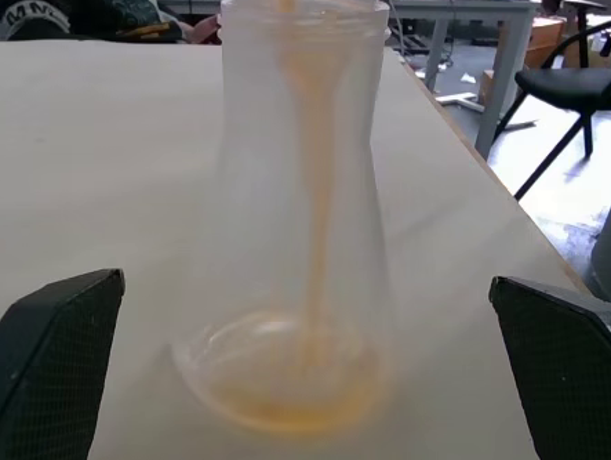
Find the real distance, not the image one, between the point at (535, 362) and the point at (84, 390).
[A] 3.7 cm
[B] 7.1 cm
[B]
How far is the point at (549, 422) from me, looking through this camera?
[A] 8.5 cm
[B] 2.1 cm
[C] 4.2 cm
[A]
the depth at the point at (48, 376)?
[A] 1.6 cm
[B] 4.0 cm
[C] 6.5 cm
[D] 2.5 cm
[C]
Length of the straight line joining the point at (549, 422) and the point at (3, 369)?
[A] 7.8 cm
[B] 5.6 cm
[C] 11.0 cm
[A]
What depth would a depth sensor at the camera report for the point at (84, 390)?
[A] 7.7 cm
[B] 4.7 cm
[A]
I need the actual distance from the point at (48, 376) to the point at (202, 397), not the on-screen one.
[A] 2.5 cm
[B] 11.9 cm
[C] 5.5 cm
[B]
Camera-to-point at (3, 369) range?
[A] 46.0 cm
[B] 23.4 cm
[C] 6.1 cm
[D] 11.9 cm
[C]
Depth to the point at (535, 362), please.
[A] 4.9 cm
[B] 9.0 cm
[B]
